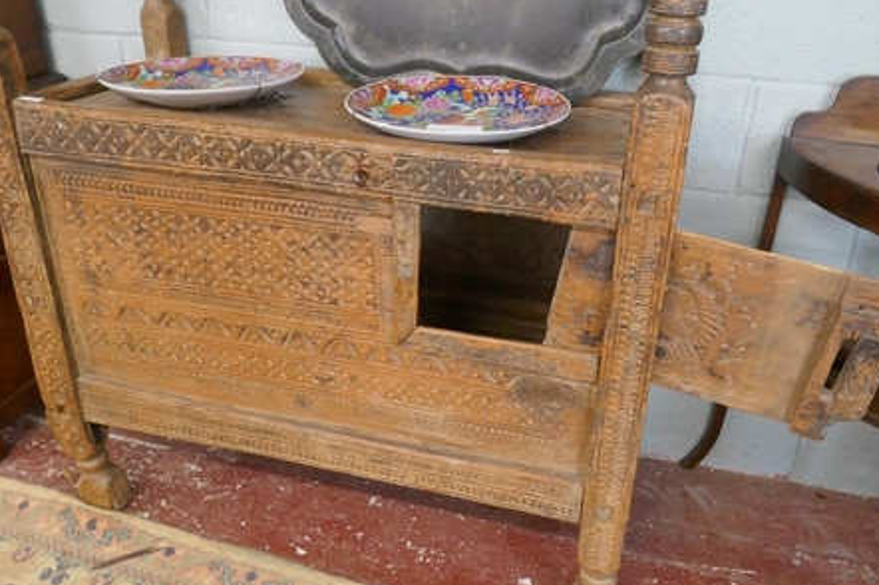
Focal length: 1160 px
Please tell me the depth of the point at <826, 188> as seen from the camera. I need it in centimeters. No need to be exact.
Approximately 156 cm.
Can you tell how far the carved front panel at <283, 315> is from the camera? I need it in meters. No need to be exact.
Approximately 1.62 m.
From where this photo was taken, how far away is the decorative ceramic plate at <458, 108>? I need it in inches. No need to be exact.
Approximately 65 in.
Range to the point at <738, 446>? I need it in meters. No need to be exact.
Approximately 2.00 m.
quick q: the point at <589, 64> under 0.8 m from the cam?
No.
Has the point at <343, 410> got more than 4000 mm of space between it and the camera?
No.
